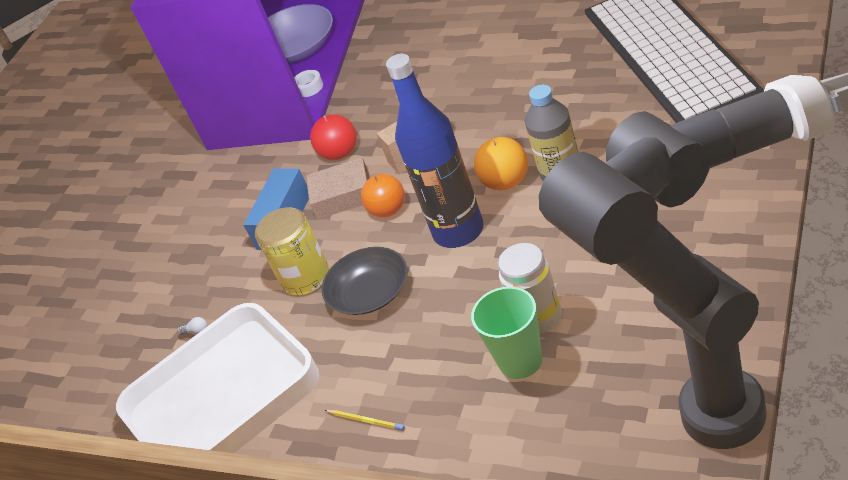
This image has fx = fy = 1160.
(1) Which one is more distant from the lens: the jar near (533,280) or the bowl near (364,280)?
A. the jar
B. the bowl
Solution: B.
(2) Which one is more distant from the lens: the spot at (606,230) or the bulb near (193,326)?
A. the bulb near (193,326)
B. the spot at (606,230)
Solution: A.
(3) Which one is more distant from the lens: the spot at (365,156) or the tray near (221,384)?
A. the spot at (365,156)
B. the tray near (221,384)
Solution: A.
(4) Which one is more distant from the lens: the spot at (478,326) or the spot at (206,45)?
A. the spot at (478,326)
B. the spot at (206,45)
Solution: B.
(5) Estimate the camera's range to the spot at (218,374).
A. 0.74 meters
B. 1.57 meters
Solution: B.
